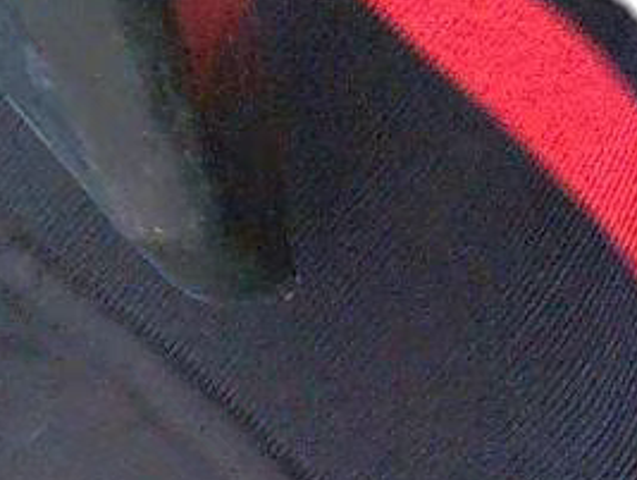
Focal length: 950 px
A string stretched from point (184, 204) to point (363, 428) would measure 5.3 cm.
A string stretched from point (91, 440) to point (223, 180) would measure 8.2 cm.
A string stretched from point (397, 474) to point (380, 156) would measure 3.9 cm.
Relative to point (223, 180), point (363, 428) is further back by 4.3 cm.
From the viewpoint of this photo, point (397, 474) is 11.8 cm away.
